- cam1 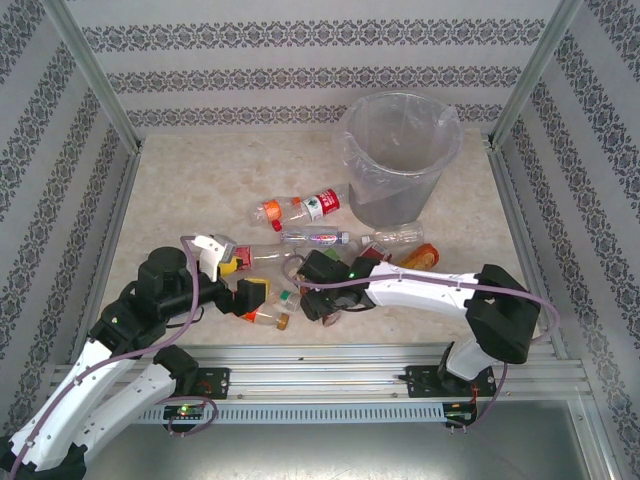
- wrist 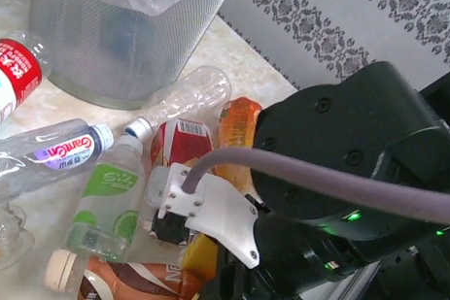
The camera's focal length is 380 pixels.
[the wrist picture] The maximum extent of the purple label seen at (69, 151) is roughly 2.2 inches.
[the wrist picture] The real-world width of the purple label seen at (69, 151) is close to 1.0 inches.
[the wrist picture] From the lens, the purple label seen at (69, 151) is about 14.6 inches away.
